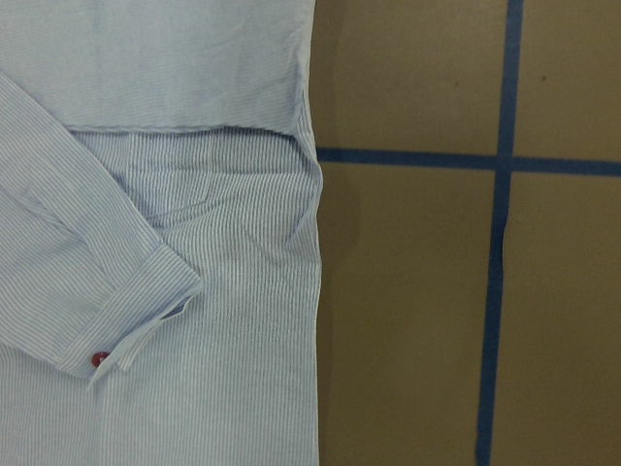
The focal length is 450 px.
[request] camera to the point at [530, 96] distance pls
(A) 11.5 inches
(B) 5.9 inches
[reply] (A)
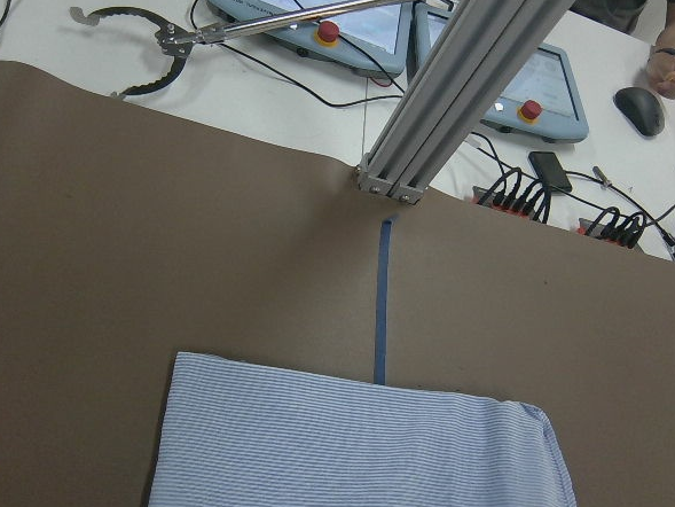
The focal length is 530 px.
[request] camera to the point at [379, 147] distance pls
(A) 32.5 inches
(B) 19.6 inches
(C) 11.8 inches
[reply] (B)
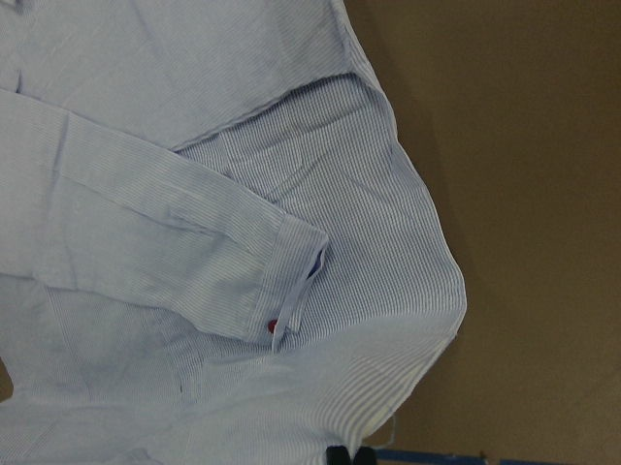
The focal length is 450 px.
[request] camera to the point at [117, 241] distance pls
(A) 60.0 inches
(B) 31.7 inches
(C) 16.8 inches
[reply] (C)
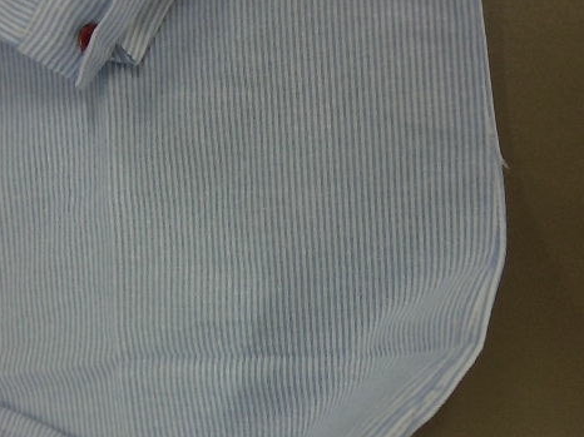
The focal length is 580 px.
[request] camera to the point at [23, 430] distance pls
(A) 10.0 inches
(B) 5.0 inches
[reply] (A)
